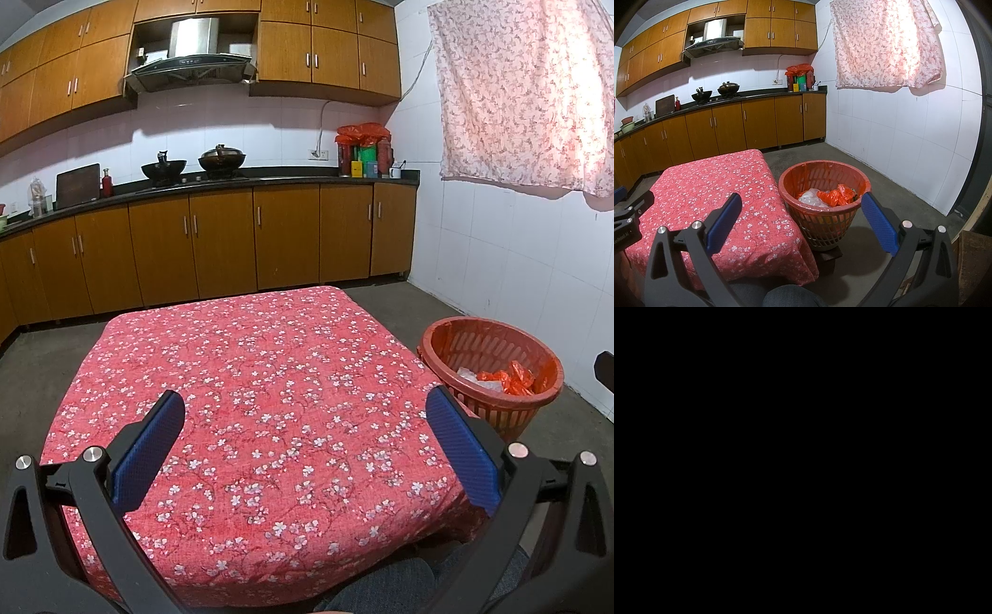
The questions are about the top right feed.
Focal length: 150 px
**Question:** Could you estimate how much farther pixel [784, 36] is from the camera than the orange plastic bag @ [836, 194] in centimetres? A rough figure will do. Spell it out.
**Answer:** One hundred twelve centimetres

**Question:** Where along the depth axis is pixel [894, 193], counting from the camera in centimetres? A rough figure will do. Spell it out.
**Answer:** One hundred three centimetres

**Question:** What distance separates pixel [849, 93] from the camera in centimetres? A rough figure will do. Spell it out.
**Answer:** One hundred fifty-one centimetres

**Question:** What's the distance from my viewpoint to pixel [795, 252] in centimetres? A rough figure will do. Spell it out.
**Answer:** Twenty-four centimetres

